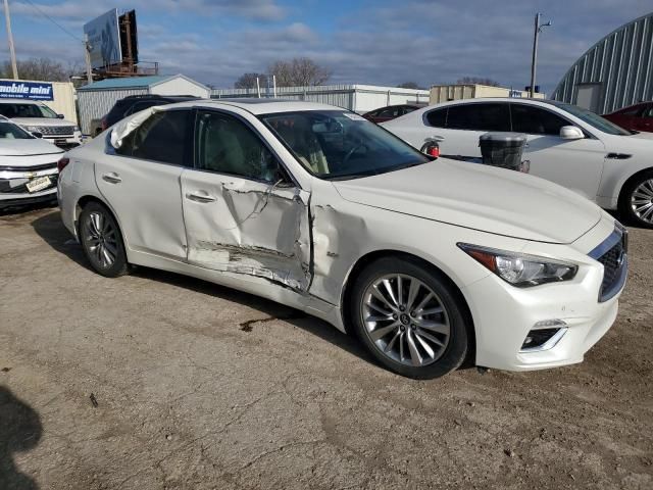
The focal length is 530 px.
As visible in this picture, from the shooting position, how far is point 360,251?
10.2 feet

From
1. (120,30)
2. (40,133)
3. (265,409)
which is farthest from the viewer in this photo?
(120,30)

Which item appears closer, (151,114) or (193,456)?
(193,456)

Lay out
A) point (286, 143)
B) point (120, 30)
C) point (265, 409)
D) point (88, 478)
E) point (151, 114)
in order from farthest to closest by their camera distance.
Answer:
point (120, 30)
point (151, 114)
point (286, 143)
point (265, 409)
point (88, 478)

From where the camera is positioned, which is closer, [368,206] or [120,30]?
[368,206]

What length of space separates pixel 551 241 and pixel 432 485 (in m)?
1.37

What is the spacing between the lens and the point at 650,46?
19031 millimetres

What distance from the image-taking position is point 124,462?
97.7 inches

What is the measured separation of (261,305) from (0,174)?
4.95 metres

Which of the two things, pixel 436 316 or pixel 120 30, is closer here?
pixel 436 316

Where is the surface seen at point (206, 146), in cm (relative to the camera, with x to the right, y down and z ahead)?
(-91, -75, 403)

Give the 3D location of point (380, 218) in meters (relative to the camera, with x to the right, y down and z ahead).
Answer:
(0.31, -0.15, 3.04)

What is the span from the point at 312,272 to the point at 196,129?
1.59m

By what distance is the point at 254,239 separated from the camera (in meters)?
3.68

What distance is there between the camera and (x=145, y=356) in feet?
11.4

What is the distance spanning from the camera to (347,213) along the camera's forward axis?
10.4 feet

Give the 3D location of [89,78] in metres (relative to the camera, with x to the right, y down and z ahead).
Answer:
(-14.92, -10.49, 33.25)

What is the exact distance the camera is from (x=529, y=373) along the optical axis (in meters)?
3.20

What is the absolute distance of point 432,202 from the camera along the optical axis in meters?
3.03

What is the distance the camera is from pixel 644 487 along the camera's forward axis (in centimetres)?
228

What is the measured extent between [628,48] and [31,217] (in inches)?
824

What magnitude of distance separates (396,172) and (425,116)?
455cm

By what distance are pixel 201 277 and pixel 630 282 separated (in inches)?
145
